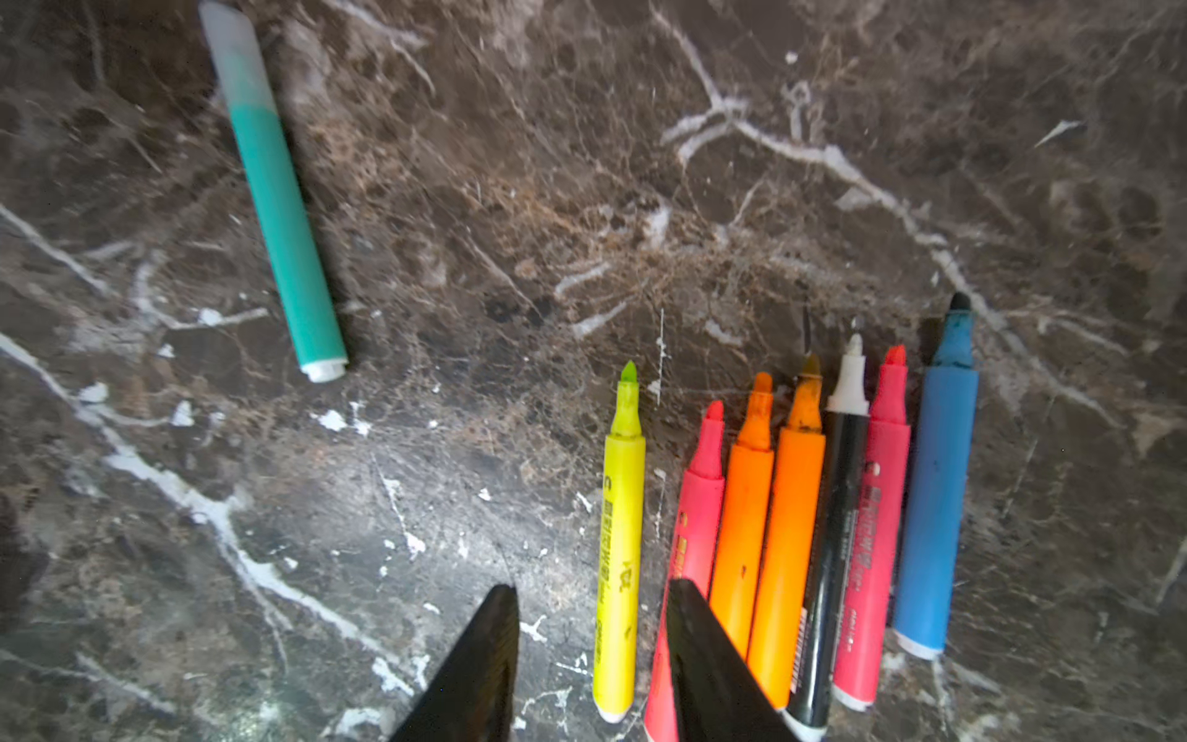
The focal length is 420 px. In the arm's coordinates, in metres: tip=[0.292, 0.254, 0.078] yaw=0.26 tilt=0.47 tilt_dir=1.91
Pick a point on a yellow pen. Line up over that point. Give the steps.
Yellow pen: at (619, 546)
Going straight down, the gripper lands at: (599, 517)
Gap right in the picture: about 0.007 m
Gap up in the picture: about -0.009 m
Picture right, in the arm's axes = (cos(yaw), sin(yaw)) = (cos(0.26), sin(0.26)) = (0.966, 0.257)
Picture up, in the arm's axes = (-sin(yaw), cos(yaw)) = (-0.257, 0.966)
Move = gap right * picture right + gap up * picture up = 0.007 * (0.966, 0.257) + (-0.009) * (-0.257, 0.966) = (0.009, -0.007) m
Target = tip + move = (0.292, 0.254) + (0.009, -0.007) = (0.301, 0.247) m
Length of the move = sqrt(0.009^2 + (-0.007)^2) = 0.011 m
Already lined up (within 0.02 m)? 0.011 < 0.02, so yes
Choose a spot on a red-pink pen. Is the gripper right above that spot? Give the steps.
Red-pink pen: at (696, 515)
Going straight down, the gripper lands at: (599, 517)
Gap right in the picture: about 0.036 m
Gap up in the picture: about 0.002 m
Picture right, in the arm's axes = (cos(yaw), sin(yaw)) = (cos(0.26), sin(0.26)) = (0.966, 0.257)
Picture up, in the arm's axes = (-sin(yaw), cos(yaw)) = (-0.257, 0.966)
Move = gap right * picture right + gap up * picture up = 0.036 * (0.966, 0.257) + 0.002 * (-0.257, 0.966) = (0.034, 0.011) m
Target = tip + move = (0.292, 0.254) + (0.034, 0.011) = (0.326, 0.265) m
Length of the move = sqrt(0.034^2 + 0.011^2) = 0.036 m
Lined up (within 0.02 m)? 0.036 >= 0.02, so no
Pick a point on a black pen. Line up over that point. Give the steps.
Black pen: at (836, 546)
Going straight down, the gripper lands at: (599, 517)
Gap right in the picture: about 0.085 m
Gap up in the picture: about -0.007 m
Picture right, in the arm's axes = (cos(yaw), sin(yaw)) = (cos(0.26), sin(0.26)) = (0.966, 0.257)
Picture up, in the arm's axes = (-sin(yaw), cos(yaw)) = (-0.257, 0.966)
Move = gap right * picture right + gap up * picture up = 0.085 * (0.966, 0.257) + (-0.007) * (-0.257, 0.966) = (0.084, 0.015) m
Target = tip + move = (0.292, 0.254) + (0.084, 0.015) = (0.376, 0.269) m
Length of the move = sqrt(0.084^2 + 0.015^2) = 0.085 m
Already lined up (within 0.02 m)? 0.085 >= 0.02, so no
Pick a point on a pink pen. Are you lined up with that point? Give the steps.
Pink pen: at (876, 533)
Going straight down, the gripper lands at: (599, 517)
Gap right in the picture: about 0.098 m
Gap up in the picture: about -0.002 m
Picture right, in the arm's axes = (cos(yaw), sin(yaw)) = (cos(0.26), sin(0.26)) = (0.966, 0.257)
Picture up, in the arm's axes = (-sin(yaw), cos(yaw)) = (-0.257, 0.966)
Move = gap right * picture right + gap up * picture up = 0.098 * (0.966, 0.257) + (-0.002) * (-0.257, 0.966) = (0.095, 0.023) m
Target = tip + move = (0.292, 0.254) + (0.095, 0.023) = (0.387, 0.277) m
Length of the move = sqrt(0.095^2 + 0.023^2) = 0.098 m
Lined up (within 0.02 m)? 0.098 >= 0.02, so no
